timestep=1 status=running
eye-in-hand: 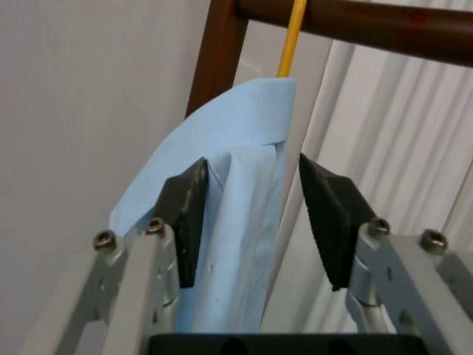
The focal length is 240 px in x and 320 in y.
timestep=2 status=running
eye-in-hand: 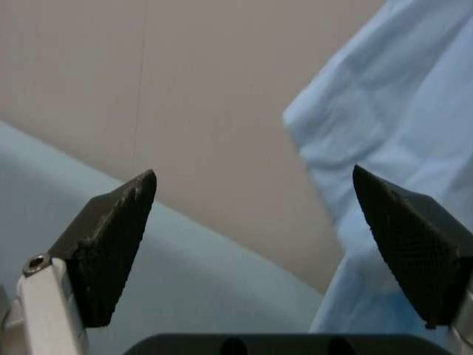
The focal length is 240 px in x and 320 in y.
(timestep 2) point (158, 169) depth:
69.1 centimeters
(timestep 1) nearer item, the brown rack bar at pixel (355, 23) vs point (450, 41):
Point (450, 41)
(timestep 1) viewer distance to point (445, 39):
14.7 centimeters
